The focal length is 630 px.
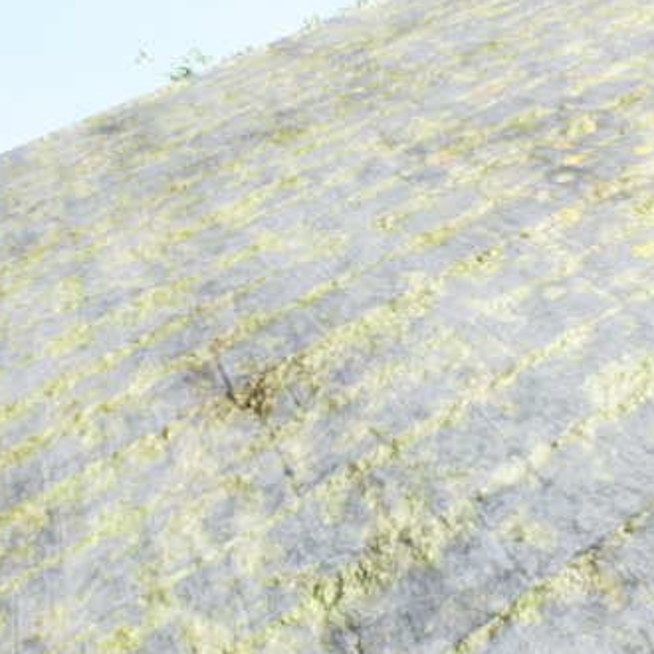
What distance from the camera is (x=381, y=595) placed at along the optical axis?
74.4 inches

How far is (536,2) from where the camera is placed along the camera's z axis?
221 inches

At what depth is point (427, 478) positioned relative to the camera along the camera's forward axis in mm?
2134

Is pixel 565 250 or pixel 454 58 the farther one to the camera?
pixel 454 58

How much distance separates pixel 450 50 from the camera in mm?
5285

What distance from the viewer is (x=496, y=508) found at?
197 centimetres

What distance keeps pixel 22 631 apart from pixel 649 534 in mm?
1964

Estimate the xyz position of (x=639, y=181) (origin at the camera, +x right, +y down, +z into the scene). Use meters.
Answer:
(1.55, -0.73, 3.02)

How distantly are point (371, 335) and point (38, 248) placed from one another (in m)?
2.93

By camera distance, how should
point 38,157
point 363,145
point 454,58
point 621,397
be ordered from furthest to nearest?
1. point 38,157
2. point 454,58
3. point 363,145
4. point 621,397

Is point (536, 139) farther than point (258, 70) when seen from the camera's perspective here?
No

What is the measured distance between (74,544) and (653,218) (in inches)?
107

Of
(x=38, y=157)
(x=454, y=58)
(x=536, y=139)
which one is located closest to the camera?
(x=536, y=139)

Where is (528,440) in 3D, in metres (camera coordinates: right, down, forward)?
(0.67, 0.37, 2.12)

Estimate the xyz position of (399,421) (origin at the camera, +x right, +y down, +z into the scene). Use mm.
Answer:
(270, 336, 2354)

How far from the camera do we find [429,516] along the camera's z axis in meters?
2.03

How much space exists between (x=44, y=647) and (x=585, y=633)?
1.62m

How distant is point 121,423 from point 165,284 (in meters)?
1.04

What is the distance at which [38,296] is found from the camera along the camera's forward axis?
4.00m

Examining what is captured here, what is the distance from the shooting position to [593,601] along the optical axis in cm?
169

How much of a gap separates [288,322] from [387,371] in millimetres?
655

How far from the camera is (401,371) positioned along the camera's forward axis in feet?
8.34

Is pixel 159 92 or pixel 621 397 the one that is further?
pixel 159 92
